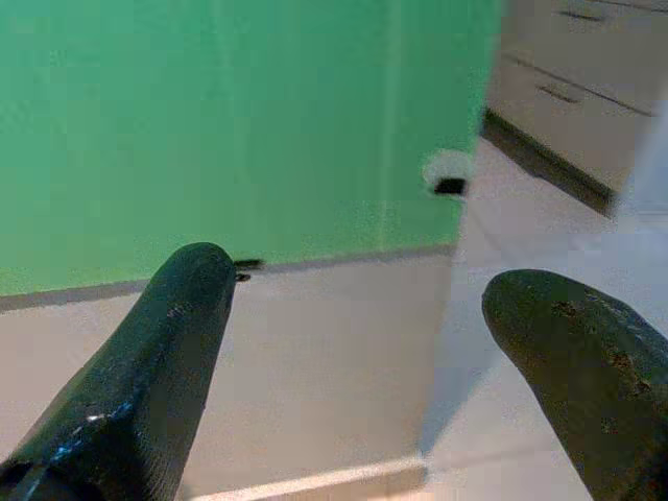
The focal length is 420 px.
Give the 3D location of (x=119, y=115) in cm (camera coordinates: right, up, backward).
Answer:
(-16.0, 9.7, -31.4)

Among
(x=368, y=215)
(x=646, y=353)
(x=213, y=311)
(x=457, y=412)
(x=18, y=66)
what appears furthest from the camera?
(x=457, y=412)

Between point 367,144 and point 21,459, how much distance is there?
0.328 m

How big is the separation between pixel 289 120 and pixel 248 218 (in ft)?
0.325

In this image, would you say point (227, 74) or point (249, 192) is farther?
point (249, 192)

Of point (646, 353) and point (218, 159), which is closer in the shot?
point (646, 353)

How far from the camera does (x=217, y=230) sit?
1.270ft

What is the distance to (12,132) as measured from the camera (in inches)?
12.24

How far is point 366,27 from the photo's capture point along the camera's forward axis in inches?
11.76

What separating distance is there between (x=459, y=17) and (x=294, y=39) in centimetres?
11.9

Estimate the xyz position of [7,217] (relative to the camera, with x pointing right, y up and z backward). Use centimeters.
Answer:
(-27.1, 2.3, -35.0)

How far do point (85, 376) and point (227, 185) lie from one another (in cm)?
31.2

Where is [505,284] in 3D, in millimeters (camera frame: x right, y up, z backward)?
(38, -9, -94)

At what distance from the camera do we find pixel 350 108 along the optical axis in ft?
1.093

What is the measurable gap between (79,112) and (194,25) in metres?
0.108

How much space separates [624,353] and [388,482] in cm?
78.1

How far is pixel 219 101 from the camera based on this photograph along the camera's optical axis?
0.317m

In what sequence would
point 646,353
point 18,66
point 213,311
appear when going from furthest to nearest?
point 18,66, point 213,311, point 646,353

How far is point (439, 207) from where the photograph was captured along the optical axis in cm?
40.3

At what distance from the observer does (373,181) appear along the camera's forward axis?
1.235 ft

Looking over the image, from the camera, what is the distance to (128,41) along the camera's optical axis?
286 millimetres

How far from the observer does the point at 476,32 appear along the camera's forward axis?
12.19 inches

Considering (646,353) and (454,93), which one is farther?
(454,93)
